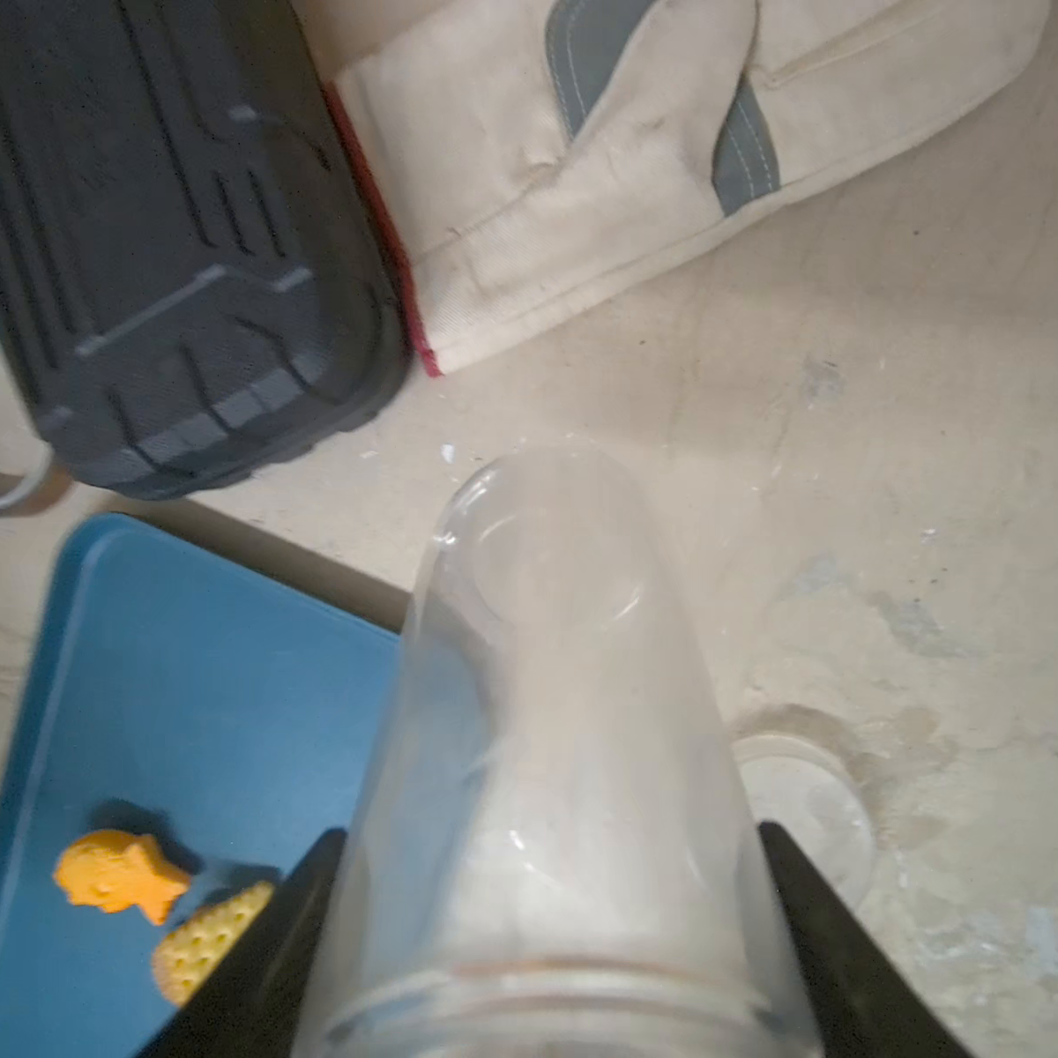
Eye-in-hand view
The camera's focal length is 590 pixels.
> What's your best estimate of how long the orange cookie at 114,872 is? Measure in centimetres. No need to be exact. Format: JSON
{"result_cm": 6}
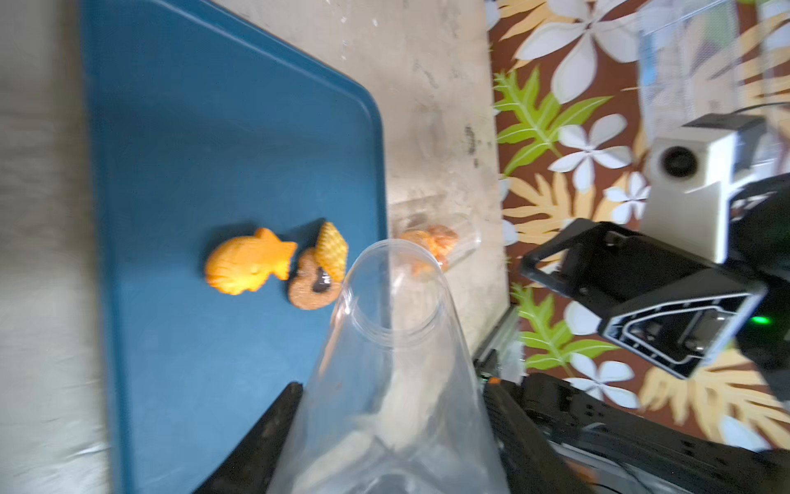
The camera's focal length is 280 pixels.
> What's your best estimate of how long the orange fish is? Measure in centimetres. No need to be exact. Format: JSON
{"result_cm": 6}
